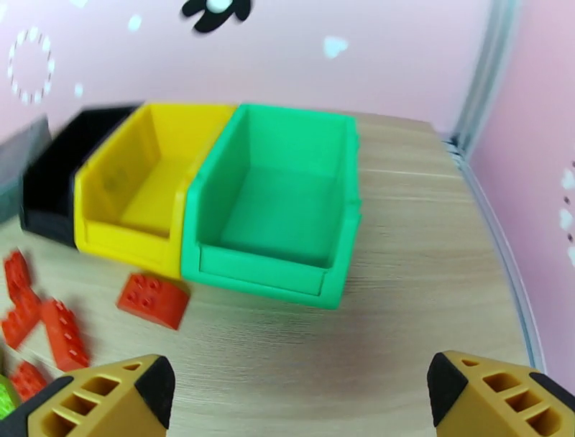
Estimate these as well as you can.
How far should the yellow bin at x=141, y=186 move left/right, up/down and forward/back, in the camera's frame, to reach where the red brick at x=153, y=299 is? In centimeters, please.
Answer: 6.6 centimetres to the right, 10.3 centimetres down and 9.9 centimetres back
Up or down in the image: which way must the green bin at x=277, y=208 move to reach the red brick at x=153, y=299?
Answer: down
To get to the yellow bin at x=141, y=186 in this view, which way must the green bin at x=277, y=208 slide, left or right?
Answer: left
